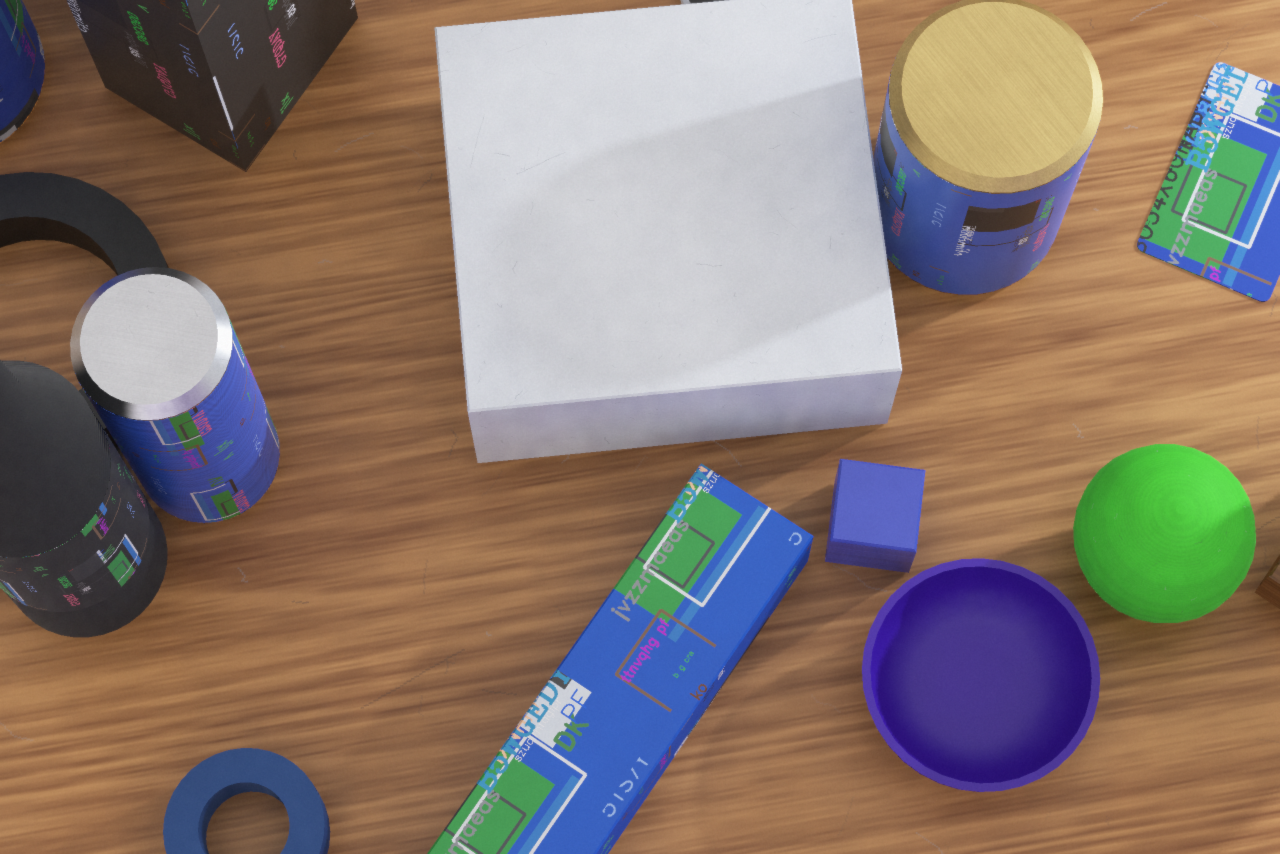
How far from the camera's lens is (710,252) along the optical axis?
3.251 ft

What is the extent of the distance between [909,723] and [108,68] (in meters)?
0.39

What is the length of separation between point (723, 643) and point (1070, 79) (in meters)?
0.23

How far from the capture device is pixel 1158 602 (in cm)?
97.2

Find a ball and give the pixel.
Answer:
[1164, 533]

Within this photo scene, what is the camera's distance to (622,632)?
3.205 feet

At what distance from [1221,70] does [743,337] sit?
0.24 meters

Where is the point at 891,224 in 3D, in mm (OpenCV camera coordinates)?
(92, -74, 1024)

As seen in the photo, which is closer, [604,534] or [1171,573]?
[1171,573]

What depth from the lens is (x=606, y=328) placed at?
0.98 meters

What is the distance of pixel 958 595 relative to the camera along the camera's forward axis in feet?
3.30

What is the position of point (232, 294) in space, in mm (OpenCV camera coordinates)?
(-154, -50, 1054)

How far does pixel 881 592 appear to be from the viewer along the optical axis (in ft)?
3.34

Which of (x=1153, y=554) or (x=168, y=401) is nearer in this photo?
(x=168, y=401)

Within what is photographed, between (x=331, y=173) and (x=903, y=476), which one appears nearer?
(x=903, y=476)

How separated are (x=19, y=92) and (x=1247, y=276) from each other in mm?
470

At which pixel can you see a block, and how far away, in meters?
(875, 515), 0.996 meters

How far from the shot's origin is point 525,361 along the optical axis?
3.211 ft

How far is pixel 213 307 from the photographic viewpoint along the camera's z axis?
0.91 metres
